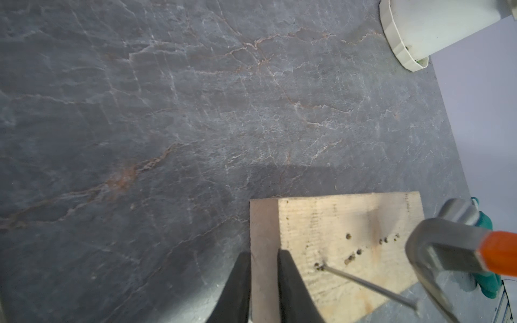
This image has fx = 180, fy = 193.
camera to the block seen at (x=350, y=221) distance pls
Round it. About 5 inches.
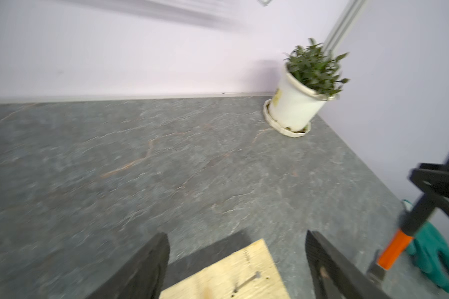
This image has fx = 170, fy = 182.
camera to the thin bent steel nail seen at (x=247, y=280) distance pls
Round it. About 9 inches.
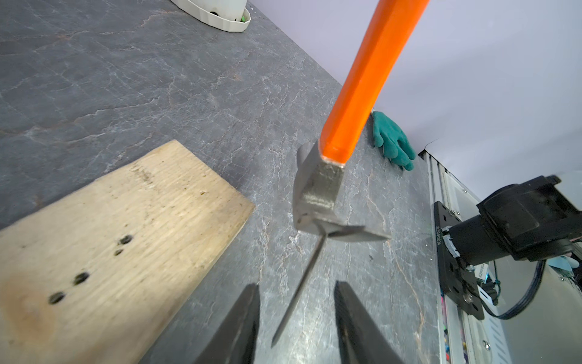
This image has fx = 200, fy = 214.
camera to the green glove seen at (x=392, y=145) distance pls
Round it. About 16 inches.
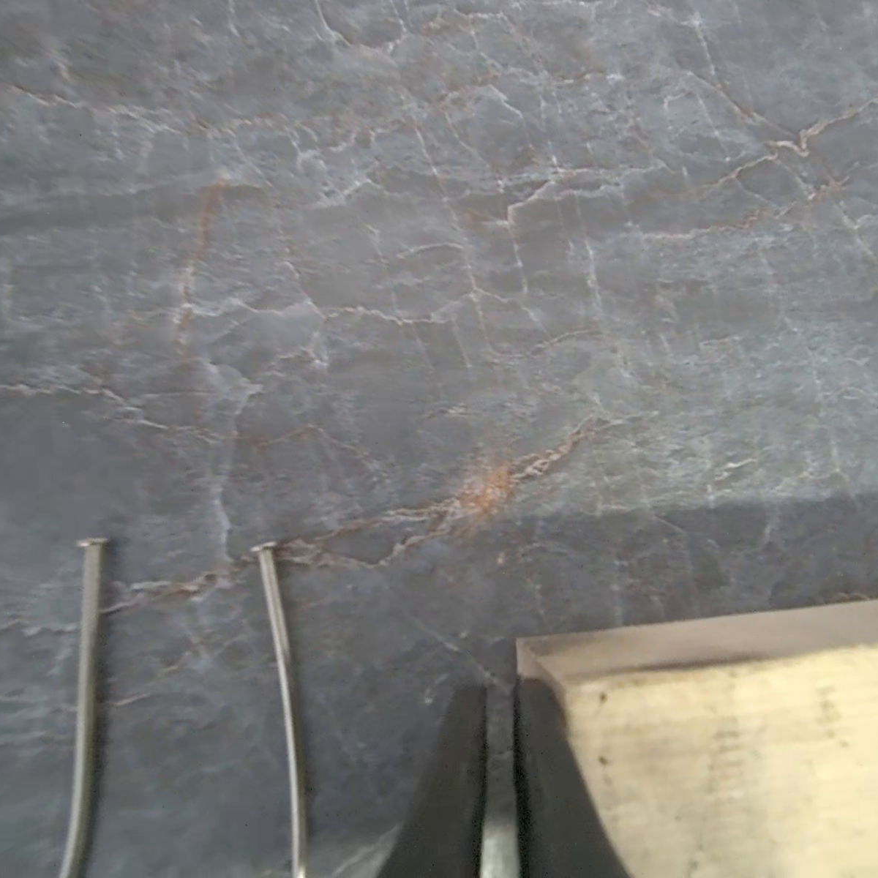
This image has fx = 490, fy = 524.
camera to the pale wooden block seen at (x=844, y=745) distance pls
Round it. About 4 inches.
